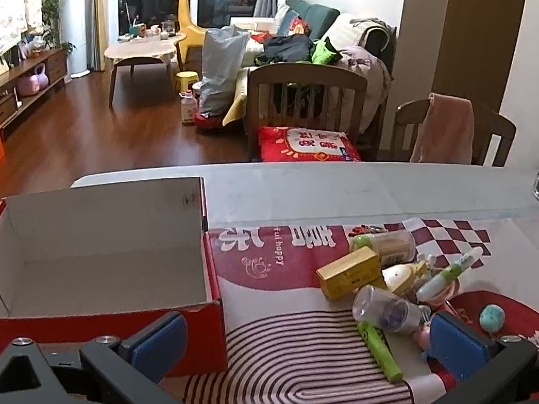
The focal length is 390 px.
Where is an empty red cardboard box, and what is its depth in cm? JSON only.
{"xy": [97, 261], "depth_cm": 45.9}
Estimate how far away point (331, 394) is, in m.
0.342
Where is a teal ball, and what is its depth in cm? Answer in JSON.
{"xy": [492, 316], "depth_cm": 41.5}
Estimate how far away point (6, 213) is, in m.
0.386
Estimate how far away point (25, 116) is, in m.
2.760
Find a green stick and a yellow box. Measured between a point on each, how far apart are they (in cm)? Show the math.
Green stick: pixel (380, 351), depth ≈ 38.0 cm
Yellow box: pixel (349, 274), depth ≈ 44.3 cm
Offset in the image plane ≈ 7.9 cm
Depth offset = 44.3 − 38.0 = 6.3 cm
Distance = √(offset in the image plane² + depth offset²) = √(7.9² + 6.3²) = 10.1 cm
